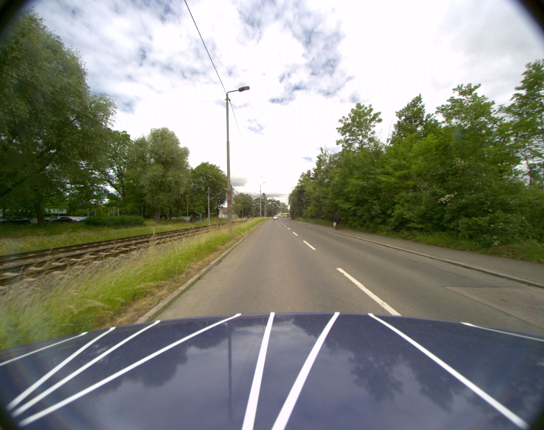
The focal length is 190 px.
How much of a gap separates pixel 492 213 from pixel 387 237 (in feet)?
17.5

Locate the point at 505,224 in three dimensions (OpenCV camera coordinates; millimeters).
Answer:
(7557, 252, 6201)

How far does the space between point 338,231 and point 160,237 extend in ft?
53.8

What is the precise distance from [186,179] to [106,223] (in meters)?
17.7

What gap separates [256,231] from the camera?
19.1 meters

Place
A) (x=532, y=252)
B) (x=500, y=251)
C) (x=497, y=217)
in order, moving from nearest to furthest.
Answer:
(x=532, y=252), (x=500, y=251), (x=497, y=217)

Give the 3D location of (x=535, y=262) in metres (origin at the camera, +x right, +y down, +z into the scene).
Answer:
(7.52, 1.30, 5.47)

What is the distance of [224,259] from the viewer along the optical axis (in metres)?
7.20

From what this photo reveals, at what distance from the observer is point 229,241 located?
1059 centimetres

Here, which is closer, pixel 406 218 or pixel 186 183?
pixel 406 218

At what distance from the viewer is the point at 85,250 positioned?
10.4 metres

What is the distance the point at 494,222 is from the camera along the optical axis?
6879 mm

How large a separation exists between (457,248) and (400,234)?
3774 mm

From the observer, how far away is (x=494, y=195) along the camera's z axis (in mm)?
7250

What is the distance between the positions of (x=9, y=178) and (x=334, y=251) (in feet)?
77.9

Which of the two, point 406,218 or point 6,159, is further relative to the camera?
point 6,159

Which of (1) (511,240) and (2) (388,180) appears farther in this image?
(2) (388,180)

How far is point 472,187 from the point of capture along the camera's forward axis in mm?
7330

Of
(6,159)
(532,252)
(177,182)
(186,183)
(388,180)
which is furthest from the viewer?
(186,183)

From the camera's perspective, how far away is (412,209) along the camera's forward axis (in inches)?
419

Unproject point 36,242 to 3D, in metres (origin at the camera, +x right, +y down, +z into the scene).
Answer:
(-15.88, 1.70, 12.84)

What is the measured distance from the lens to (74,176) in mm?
16839

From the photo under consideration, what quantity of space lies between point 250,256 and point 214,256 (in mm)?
1441
